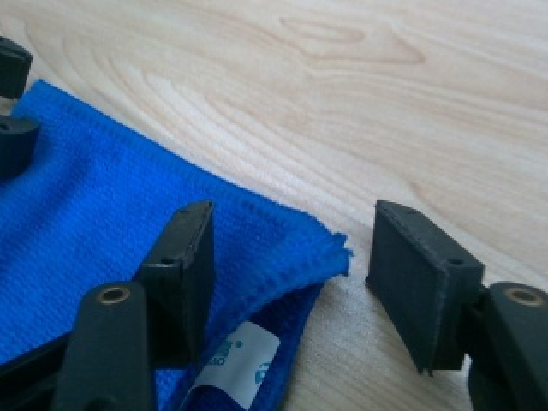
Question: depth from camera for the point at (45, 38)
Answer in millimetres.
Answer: 177 millimeters

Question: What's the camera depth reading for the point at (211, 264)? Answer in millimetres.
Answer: 88 millimeters

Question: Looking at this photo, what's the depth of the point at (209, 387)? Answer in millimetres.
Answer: 83 millimeters

